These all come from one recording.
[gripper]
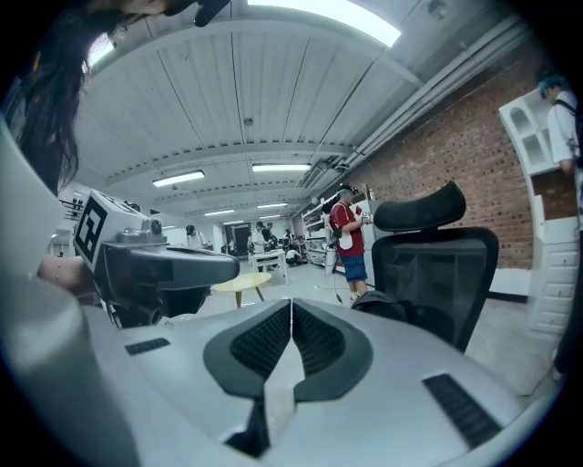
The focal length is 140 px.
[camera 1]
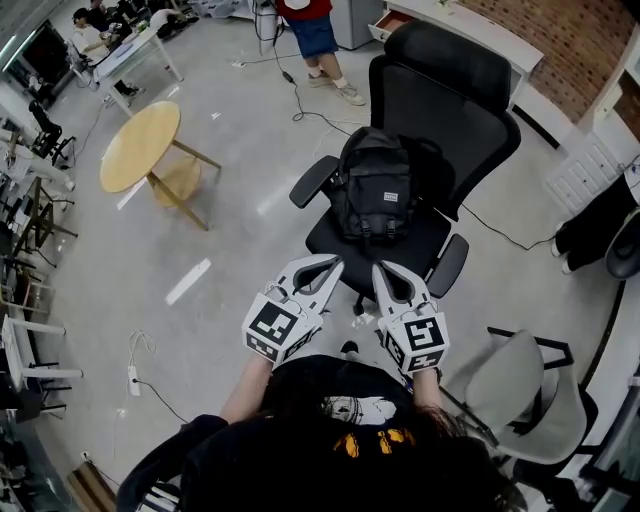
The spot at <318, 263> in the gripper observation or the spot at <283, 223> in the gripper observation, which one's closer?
spot at <318, 263> in the gripper observation

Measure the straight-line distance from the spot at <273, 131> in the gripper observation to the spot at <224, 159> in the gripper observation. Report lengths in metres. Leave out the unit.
1.18

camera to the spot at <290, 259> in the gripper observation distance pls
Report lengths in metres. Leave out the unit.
5.00

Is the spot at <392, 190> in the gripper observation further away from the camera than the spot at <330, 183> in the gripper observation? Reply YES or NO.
NO

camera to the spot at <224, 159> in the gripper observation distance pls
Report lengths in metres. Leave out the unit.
2.47

